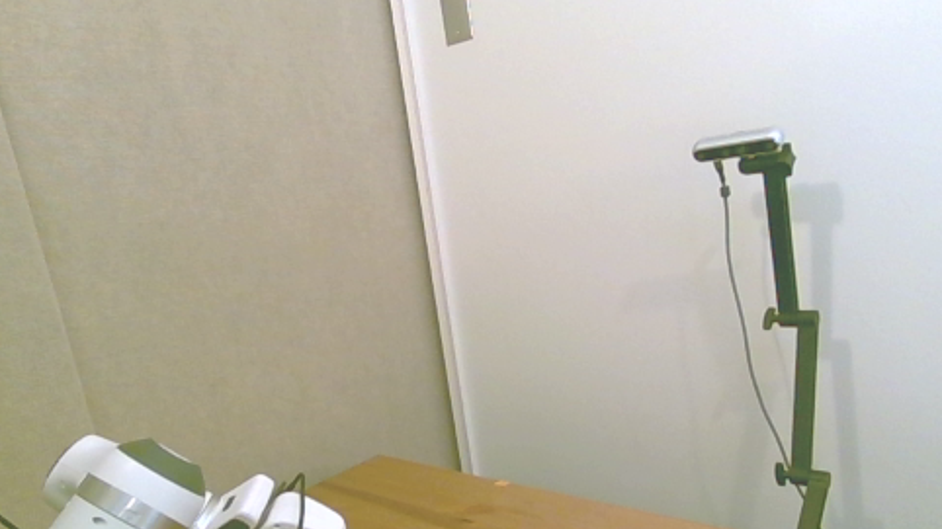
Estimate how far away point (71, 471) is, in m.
0.68
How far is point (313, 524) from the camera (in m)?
0.73
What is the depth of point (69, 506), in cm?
63.1
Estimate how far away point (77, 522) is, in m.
0.62
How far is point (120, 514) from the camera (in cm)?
61.9
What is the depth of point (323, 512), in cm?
75.2
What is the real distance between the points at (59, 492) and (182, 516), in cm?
13.4
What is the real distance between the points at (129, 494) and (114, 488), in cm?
1.3
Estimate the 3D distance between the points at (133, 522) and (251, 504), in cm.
11.6
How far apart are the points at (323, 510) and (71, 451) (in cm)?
23.1
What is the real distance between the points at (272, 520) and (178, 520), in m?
0.09
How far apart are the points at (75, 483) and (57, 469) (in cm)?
4.3
